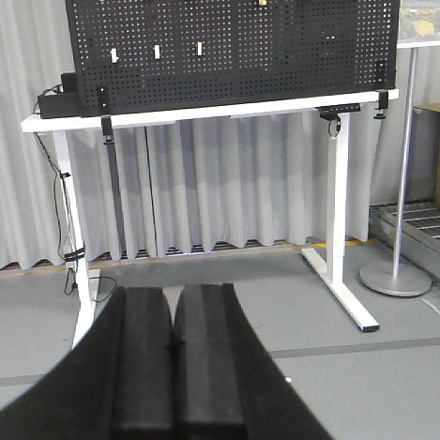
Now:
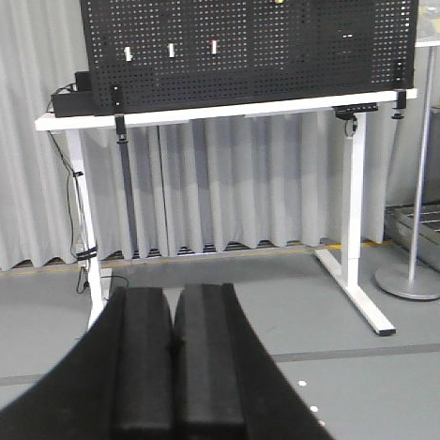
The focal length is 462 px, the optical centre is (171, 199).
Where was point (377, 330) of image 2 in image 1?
[362, 327]
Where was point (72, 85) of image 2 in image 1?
[59, 87]
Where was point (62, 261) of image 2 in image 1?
[50, 262]
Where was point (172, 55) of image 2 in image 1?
[157, 57]
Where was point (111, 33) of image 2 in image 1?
[97, 34]
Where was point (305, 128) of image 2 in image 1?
[290, 128]
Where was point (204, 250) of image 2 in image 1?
[192, 250]
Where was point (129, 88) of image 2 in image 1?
[116, 89]
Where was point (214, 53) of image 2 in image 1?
[199, 55]
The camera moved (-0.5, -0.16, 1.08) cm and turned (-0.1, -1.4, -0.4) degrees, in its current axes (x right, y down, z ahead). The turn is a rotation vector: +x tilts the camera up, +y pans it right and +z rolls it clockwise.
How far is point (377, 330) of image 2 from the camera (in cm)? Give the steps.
In image 1: (362, 327)
Lens distortion: small
Corrected for the turn = (362, 327) rotated by (0.1, 1.4, 0.4) degrees = (374, 329)
Parallax in x = 374 - 377 = -3 px, too small to triangulate
Depth by eye ≈ 164.2 cm
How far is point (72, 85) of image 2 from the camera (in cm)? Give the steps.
In image 1: (59, 87)
Lens distortion: small
Corrected for the turn = (59, 87) rotated by (0.1, 1.4, 0.4) degrees = (72, 86)
Parallax in y = 86 - 85 = 1 px, too small to triangulate
Depth by eye ≈ 159.1 cm
